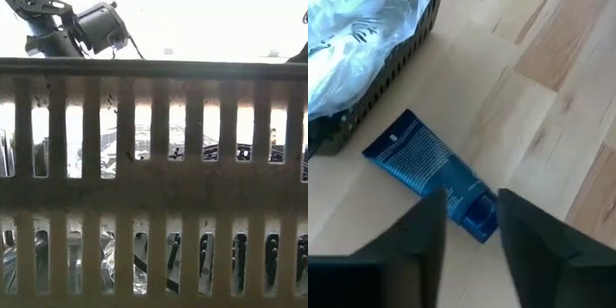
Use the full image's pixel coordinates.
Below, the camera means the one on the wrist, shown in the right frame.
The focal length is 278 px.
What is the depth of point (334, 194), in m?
0.19
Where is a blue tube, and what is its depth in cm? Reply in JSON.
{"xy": [427, 170], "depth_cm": 17.8}
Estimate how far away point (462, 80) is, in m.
0.21
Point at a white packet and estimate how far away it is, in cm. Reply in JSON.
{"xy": [334, 51], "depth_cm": 13.7}
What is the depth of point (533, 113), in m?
0.21
